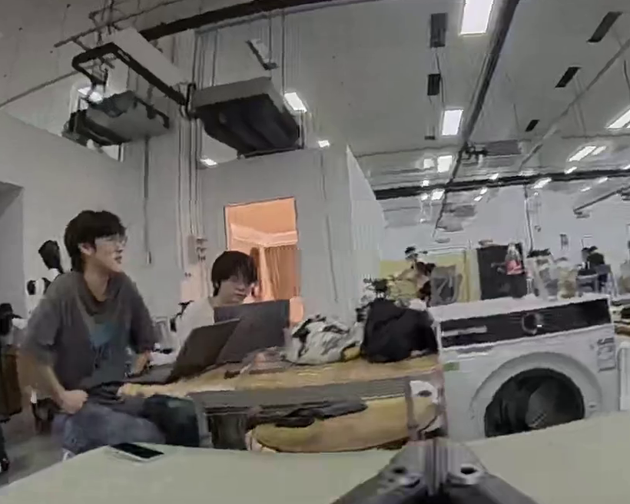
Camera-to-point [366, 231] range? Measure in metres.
7.33 m
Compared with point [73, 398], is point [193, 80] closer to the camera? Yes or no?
no
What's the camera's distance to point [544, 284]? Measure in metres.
1.36 m
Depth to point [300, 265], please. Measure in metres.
6.46 m
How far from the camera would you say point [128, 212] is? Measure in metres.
6.07 m
